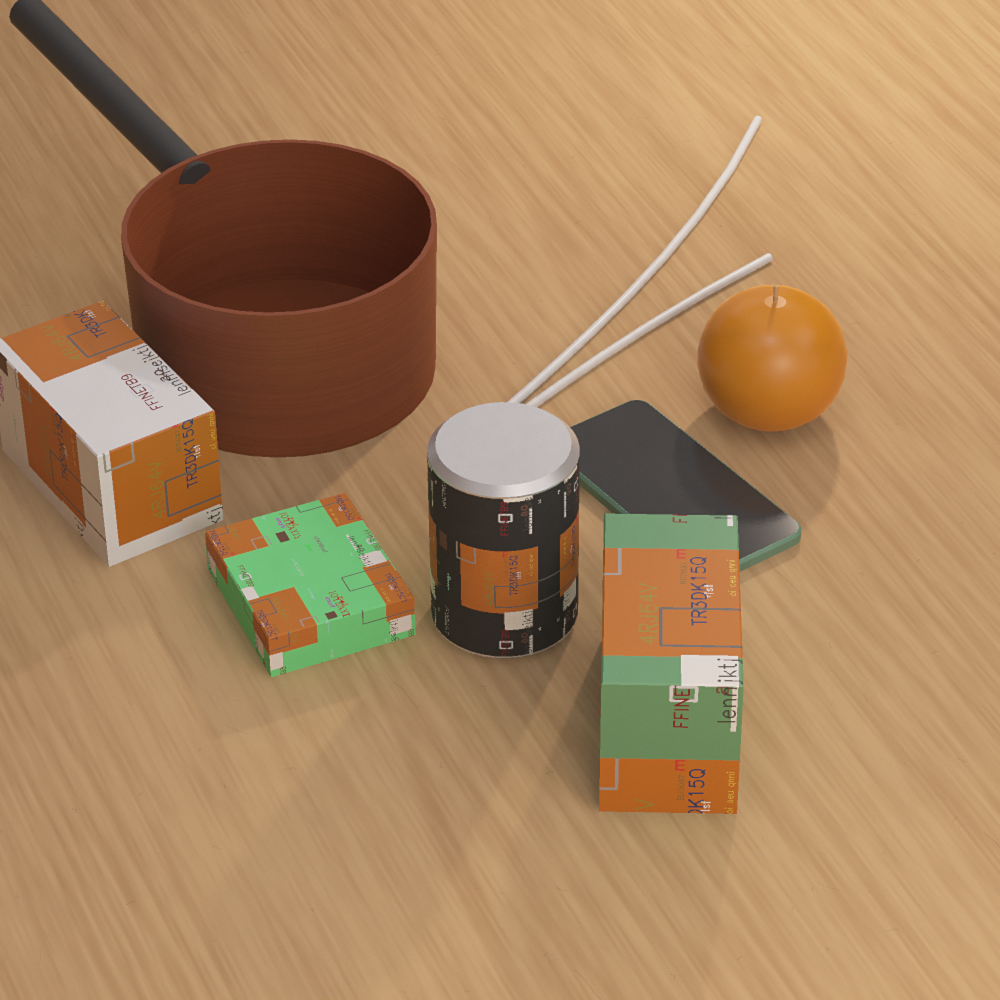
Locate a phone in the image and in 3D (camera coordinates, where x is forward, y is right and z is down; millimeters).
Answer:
(674, 478), at (1722, 92, -11)

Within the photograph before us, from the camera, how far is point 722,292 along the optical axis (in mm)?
1869

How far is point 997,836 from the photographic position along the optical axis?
4.995 ft

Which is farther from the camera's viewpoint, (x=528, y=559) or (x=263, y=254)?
(x=263, y=254)

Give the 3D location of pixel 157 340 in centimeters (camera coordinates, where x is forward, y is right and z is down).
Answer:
(173.7, -18.2, -8.5)

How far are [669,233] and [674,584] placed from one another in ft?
1.395

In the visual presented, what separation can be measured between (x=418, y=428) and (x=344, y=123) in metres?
0.315

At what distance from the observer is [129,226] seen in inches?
69.44

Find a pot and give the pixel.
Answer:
(270, 259)

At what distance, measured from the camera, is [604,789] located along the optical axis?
1527 mm

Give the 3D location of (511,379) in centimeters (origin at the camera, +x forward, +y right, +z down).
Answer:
(180.5, 0.6, -6.7)

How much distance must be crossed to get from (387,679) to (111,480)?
176 millimetres

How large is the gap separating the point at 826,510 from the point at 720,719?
0.246 meters

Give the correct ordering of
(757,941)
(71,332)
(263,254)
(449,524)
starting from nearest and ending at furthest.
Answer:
(757,941) → (449,524) → (71,332) → (263,254)

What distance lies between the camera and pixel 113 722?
1588 mm

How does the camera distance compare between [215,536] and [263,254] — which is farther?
[263,254]

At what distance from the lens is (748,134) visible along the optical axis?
1991 millimetres

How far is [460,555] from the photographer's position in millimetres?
1584

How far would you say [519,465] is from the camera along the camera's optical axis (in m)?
1.566
